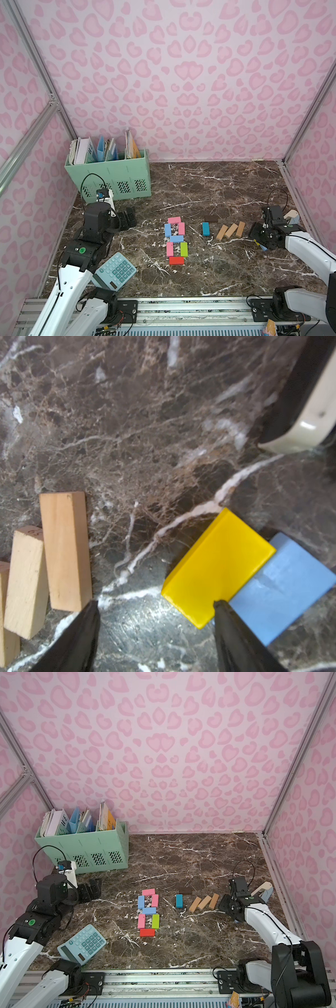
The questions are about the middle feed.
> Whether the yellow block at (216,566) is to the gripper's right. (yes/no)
Yes.
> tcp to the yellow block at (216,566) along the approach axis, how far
1.5 centimeters.
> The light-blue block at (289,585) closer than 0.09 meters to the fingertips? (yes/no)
Yes.
